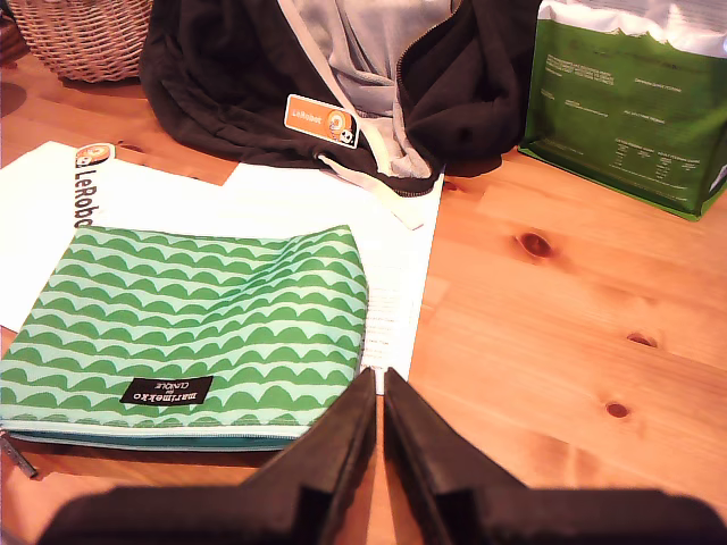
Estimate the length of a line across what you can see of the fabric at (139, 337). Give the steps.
Real span ≈ 21.1 cm
Opposite edges: (16, 338), (361, 337)
Span in the image = sqrt((361 - 16)^2 + (338 - 337)^2) = 345 px
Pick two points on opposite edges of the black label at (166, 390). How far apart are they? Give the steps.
Real span ≈ 4.9 cm
Opposite edges: (125, 392), (207, 390)
Span in the image = sqrt((207 - 125)^2 + (392 - 390)^2) = 82 px
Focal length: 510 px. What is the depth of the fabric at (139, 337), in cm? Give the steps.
Distance from the camera = focal length * real span / span in the image = 510 * 21.1 / 345 = 31.2 cm
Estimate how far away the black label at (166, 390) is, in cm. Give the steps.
Distance from the camera = focal length * real span / span in the image = 510 * 4.9 / 82 = 30.5 cm
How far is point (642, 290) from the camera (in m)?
0.38
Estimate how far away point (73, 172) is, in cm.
52.5
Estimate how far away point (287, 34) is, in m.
0.55
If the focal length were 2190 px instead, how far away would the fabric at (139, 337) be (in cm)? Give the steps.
Distance from the camera = focal length * real span / span in the image = 2190 * 21.1 / 345 = 133.9 cm
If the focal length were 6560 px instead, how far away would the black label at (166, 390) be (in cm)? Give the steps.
Distance from the camera = focal length * real span / span in the image = 6560 * 4.9 / 82 = 392.0 cm
